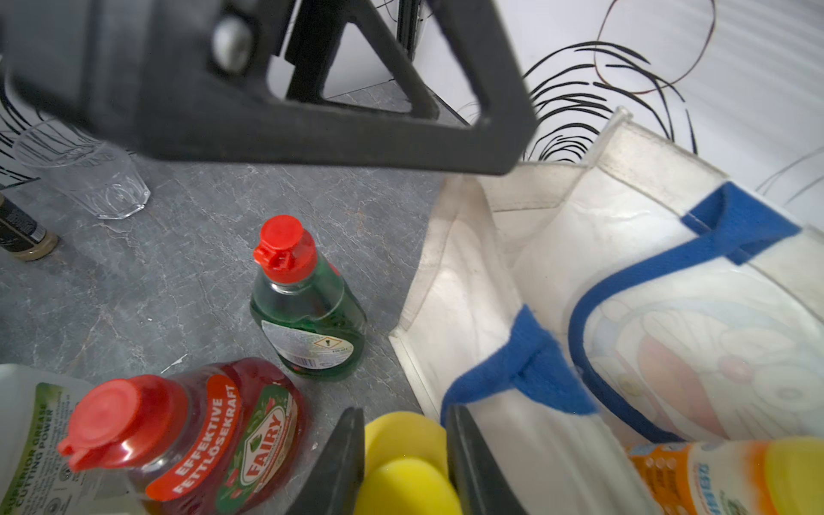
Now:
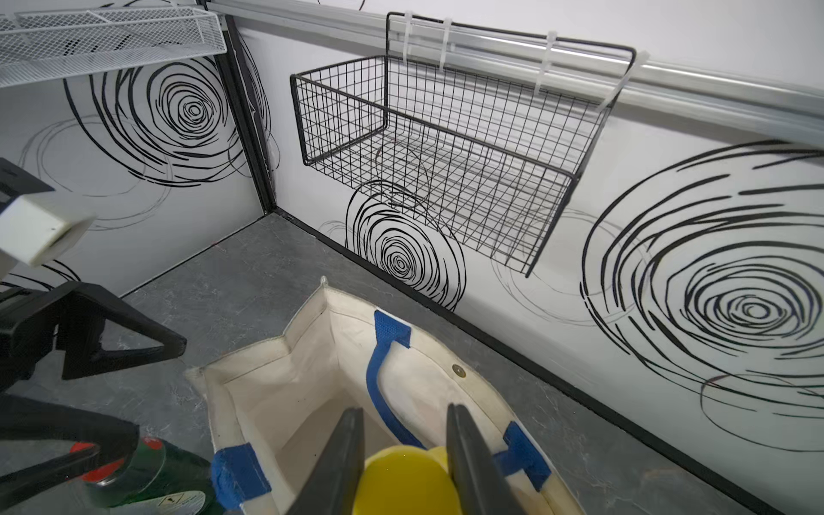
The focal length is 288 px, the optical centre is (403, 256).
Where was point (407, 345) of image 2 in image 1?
[741, 260]
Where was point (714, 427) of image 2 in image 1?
out of view
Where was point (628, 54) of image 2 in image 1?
out of view
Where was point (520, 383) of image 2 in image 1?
hidden
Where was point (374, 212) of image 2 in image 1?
[559, 95]
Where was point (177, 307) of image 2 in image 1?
hidden
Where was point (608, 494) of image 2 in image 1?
out of view
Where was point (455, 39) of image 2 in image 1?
out of view
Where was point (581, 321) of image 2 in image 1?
out of view
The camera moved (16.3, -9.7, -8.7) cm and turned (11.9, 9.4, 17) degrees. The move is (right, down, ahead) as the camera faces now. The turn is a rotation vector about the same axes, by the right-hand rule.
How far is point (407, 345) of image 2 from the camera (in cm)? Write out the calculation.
Match in image 1: (741, 260)
Lens distortion: small
With the camera's turn undone = (741, 260) rotated by (-11.9, -9.4, -17) degrees = (641, 237)
Shift in x = 641 - 407 = 234 px
Pixels from centre = 641 - 403 = 238 px
Depth = (focal length * move right - pixels from centre * move ahead) / shift = (288 * 16.3 - 238 * (-8.7)) / 234 = (4694.4 - (-2070.6)) / 234 = 6765 / 234 = 28.9 cm
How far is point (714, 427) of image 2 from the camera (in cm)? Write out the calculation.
Match in image 1: out of view, so can't triangulate
Depth: about 39.9 cm
